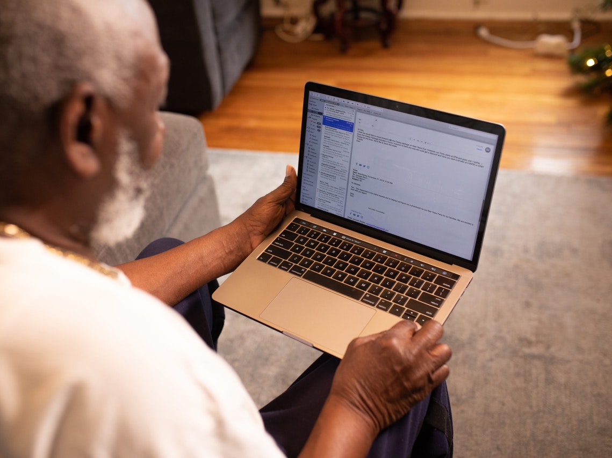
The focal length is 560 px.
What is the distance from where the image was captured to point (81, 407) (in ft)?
1.59

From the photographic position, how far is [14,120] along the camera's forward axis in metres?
0.49

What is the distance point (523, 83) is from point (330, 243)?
213 cm

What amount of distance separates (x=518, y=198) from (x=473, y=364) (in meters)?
0.81

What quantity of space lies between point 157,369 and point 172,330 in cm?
5

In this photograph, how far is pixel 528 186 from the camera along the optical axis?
2.14 metres

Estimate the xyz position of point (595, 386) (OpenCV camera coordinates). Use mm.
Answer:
(729, 400, 1427)

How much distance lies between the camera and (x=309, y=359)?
1.54 meters

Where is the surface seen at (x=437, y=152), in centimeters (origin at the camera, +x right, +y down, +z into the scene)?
(22, -13, 96)

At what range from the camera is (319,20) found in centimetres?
336

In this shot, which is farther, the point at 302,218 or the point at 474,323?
the point at 474,323

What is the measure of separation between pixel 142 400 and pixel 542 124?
2.42 meters

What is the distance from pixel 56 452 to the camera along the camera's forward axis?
1.61 feet

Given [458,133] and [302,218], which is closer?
[458,133]

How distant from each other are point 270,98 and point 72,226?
92.6 inches

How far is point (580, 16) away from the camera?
10.7ft

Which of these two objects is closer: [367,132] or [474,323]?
[367,132]

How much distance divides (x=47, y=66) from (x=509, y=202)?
1.85 meters

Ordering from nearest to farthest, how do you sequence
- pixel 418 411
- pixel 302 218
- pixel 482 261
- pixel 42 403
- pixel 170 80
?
pixel 42 403, pixel 418 411, pixel 302 218, pixel 482 261, pixel 170 80

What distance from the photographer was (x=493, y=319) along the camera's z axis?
1623 mm

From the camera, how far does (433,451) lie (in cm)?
94

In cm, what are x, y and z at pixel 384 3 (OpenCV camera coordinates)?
(44, -127, 314)

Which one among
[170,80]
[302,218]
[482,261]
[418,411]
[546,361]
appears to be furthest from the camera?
[170,80]
